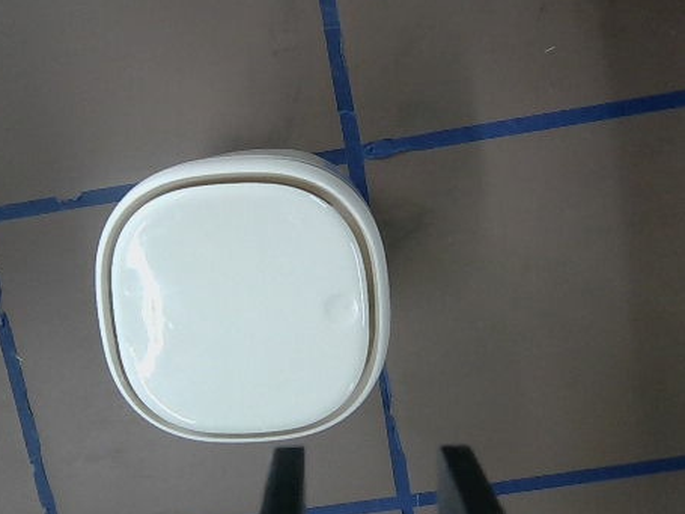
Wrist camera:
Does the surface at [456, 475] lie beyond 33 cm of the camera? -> no
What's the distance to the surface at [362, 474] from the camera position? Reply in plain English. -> The depth of the surface at [362, 474] is 47.8 cm.
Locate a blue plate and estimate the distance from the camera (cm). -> I don't see the blue plate anywhere in the frame.
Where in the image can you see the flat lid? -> [243, 321]
